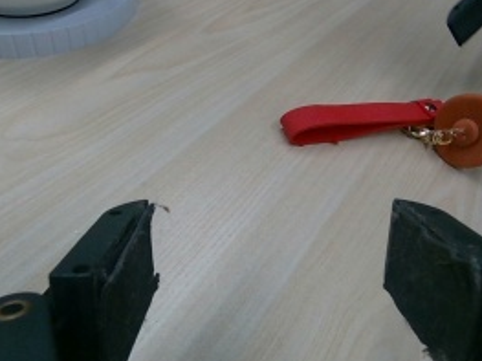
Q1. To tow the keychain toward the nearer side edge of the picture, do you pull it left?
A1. no

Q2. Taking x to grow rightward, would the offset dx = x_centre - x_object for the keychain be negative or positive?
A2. negative

